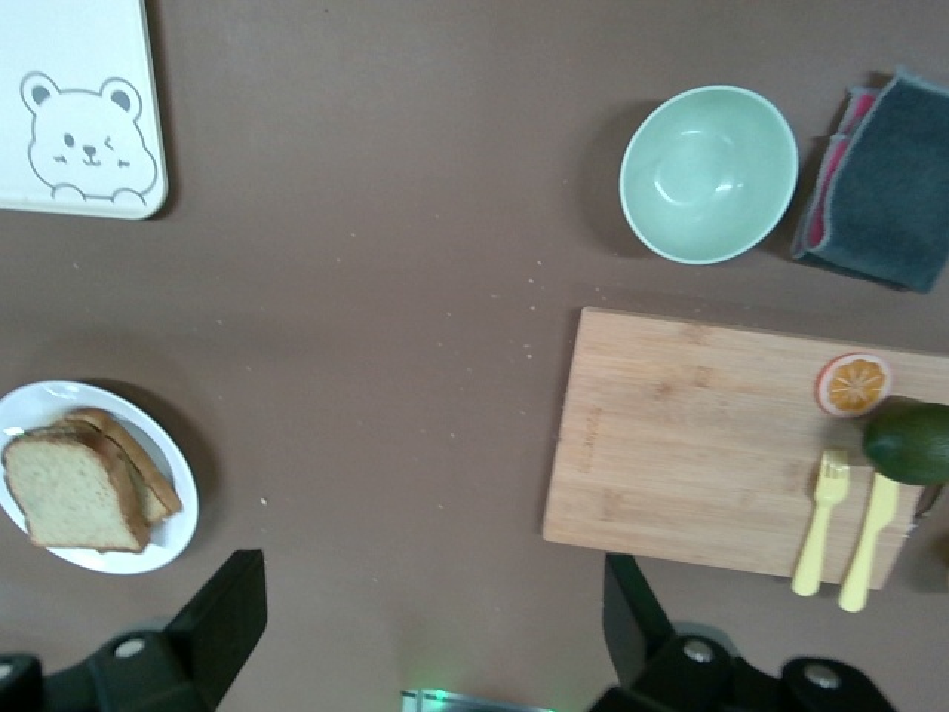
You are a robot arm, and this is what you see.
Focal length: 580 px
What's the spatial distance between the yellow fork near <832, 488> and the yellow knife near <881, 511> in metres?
0.057 metres
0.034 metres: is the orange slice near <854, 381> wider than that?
Yep
